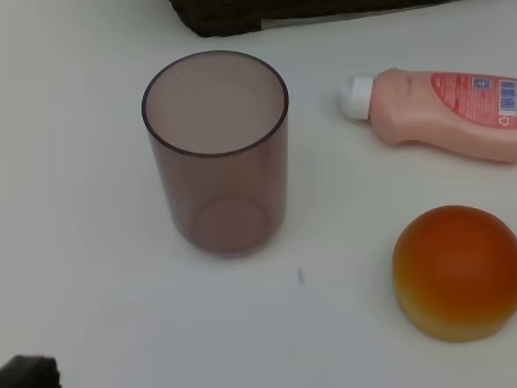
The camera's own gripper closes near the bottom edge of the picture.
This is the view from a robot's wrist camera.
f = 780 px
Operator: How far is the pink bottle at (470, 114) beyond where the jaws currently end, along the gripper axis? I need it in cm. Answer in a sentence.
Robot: Along the gripper's pointing direction, the pink bottle at (470, 114) lies ahead of the fingertips by 32.6 centimeters.
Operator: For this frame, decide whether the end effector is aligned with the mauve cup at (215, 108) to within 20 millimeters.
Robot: No.
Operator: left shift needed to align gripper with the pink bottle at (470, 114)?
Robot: No.
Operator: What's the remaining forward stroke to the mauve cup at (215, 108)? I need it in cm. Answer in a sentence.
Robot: In the pointing direction, the distance still to close between the jaws and the mauve cup at (215, 108) is 27.3 centimeters.
